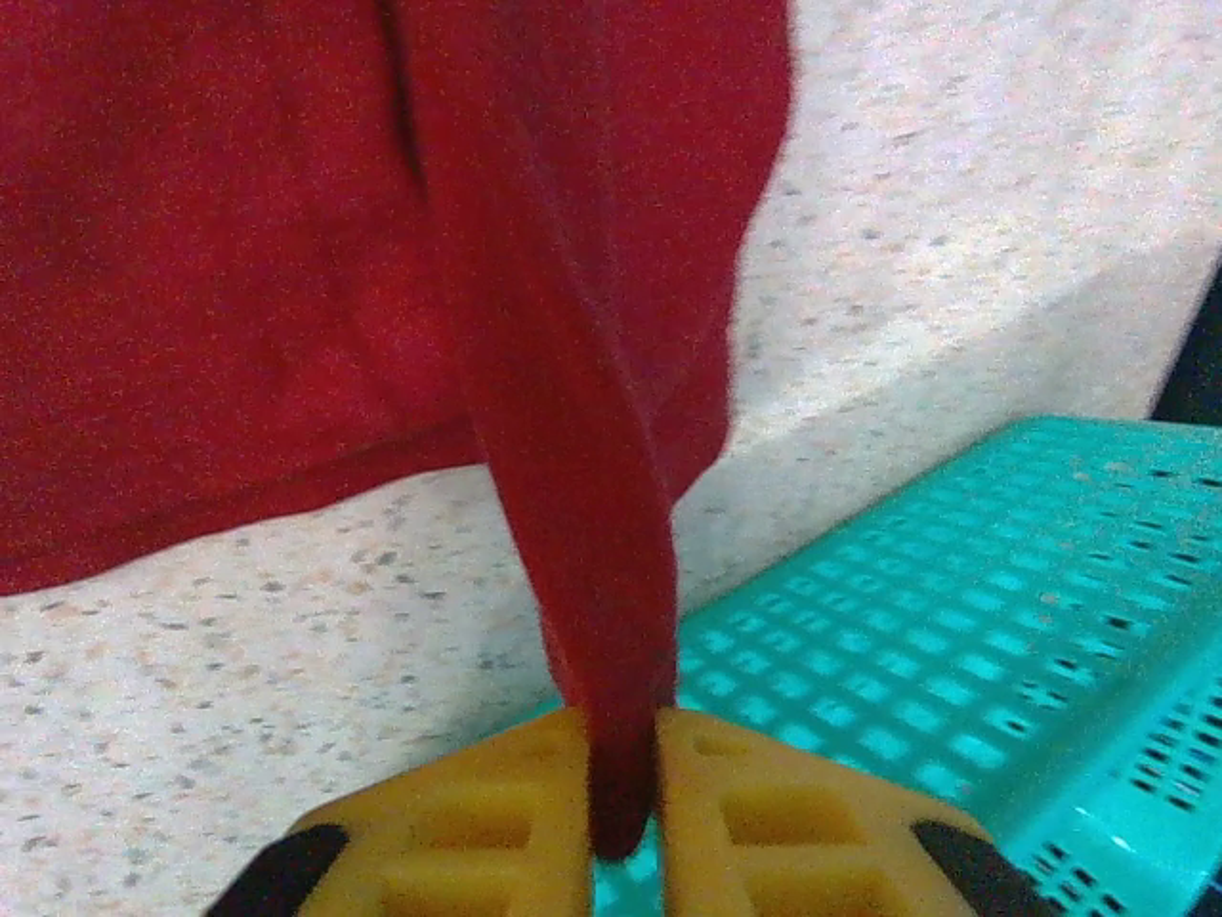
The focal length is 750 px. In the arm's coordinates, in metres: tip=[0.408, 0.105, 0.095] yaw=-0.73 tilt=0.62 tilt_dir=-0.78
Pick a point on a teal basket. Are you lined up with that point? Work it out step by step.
Teal basket: at (995, 644)
Where the gripper would land if lowered vertically: (394, 492)
Error right in the picture ≈ 0.105 m
Error up in the picture ≈ -0.041 m
Picture right, in the arm's axes = (cos(yaw), sin(yaw)) = (cos(-0.73), sin(-0.73)) = (0.745, -0.667)
Picture up, in the arm's axes = (-sin(yaw), cos(yaw)) = (0.667, 0.745)
Move = error right * picture right + error up * picture up = 0.105 * (0.745, -0.667) + (-0.041) * (0.667, 0.745) = (0.051, -0.101) m
Target = tip + move = (0.408, 0.105) + (0.051, -0.101) = (0.459, 0.004) m
Distance to move = sqrt(0.051^2 + (-0.101)^2) = 0.113 m
Lined up (within 0.02 m)? 0.113 >= 0.02, so no
